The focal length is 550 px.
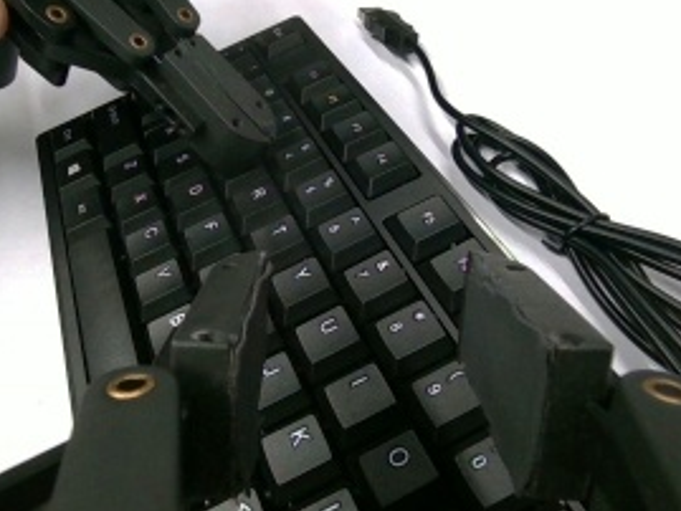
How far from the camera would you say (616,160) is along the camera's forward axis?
0.630 feet

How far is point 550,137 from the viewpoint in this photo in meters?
0.203

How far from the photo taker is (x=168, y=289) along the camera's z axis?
0.164 meters

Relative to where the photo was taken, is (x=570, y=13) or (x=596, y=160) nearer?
(x=596, y=160)

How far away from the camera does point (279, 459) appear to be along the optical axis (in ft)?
0.420

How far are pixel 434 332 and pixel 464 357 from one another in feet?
0.139

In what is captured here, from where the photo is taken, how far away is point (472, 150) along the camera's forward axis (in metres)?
0.189

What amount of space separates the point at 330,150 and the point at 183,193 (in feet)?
0.174

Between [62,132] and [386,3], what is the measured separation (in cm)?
16.6

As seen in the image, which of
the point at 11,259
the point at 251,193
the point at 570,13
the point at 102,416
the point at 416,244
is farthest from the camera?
the point at 570,13

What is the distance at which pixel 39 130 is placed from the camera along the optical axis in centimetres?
25.7

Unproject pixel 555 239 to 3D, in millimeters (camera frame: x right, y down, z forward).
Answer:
(65, -5, 170)

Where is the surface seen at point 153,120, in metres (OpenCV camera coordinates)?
(-0.076, -0.055, 0.217)

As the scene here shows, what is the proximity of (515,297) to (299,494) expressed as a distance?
0.239ft

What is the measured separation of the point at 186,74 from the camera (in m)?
0.166

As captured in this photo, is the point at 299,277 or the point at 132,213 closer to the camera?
the point at 299,277

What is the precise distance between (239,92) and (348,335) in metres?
0.087

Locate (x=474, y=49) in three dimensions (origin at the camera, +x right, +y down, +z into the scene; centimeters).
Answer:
(5.8, -9.0, 24.2)

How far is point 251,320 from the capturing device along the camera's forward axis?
0.258 feet

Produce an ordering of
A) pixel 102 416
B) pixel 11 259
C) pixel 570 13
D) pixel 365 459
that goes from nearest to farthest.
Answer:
1. pixel 102 416
2. pixel 365 459
3. pixel 11 259
4. pixel 570 13

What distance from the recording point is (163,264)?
17.1cm

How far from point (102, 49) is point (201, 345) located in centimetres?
12.9

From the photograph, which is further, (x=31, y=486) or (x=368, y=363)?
(x=368, y=363)
